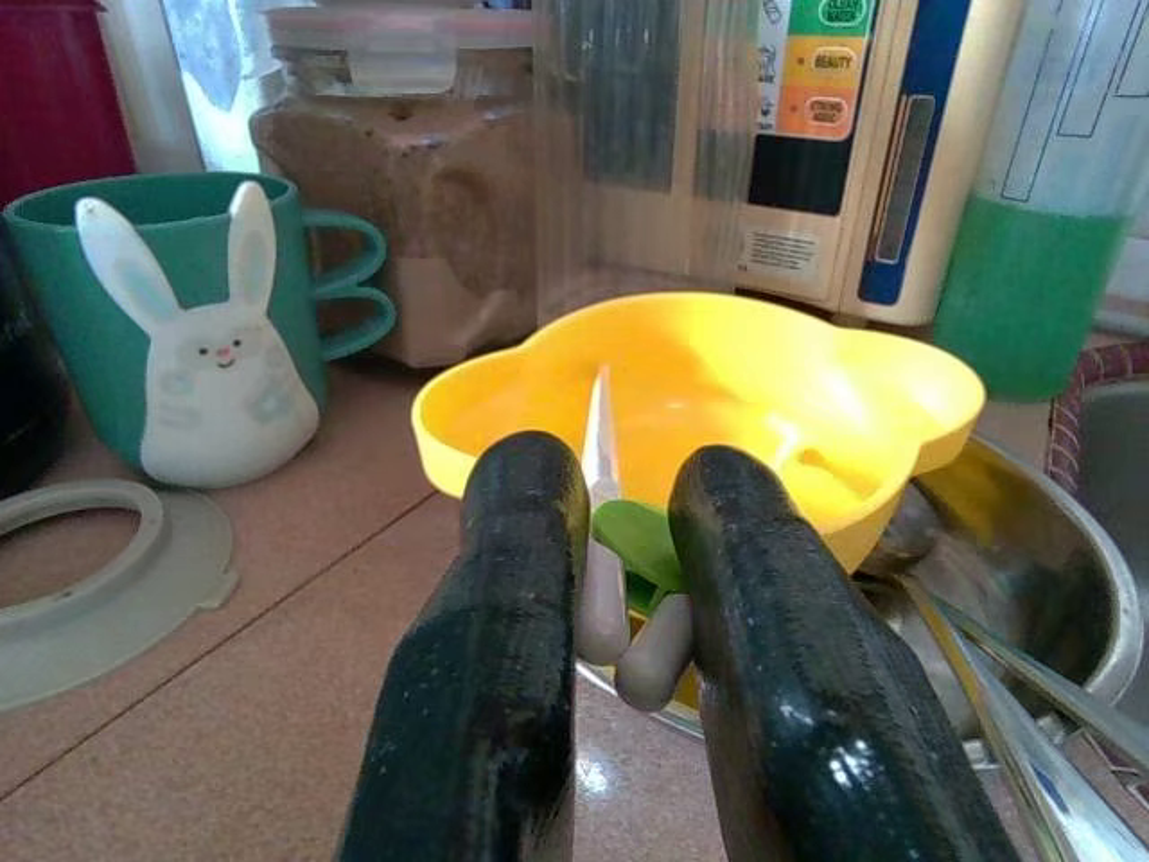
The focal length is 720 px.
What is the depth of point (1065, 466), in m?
0.270
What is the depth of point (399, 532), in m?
0.230
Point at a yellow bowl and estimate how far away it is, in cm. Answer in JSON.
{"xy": [851, 412], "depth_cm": 22.0}
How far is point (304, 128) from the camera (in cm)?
27.3
